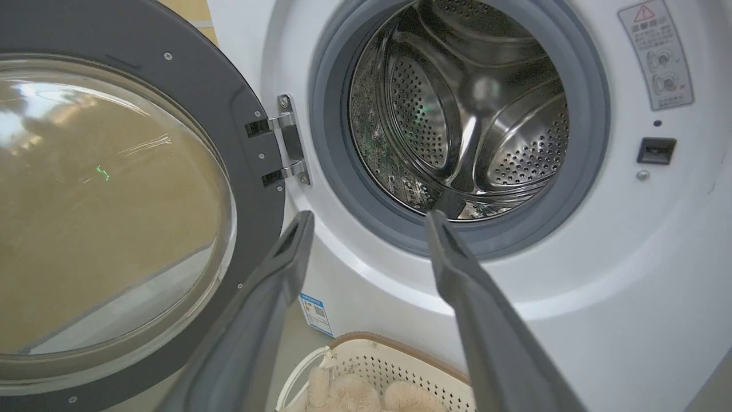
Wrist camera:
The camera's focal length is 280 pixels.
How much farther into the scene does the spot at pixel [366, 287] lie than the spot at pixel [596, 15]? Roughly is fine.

Around 27 centimetres

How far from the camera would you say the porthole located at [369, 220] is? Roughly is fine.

Around 42 centimetres

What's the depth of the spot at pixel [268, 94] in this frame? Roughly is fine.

Around 40 centimetres

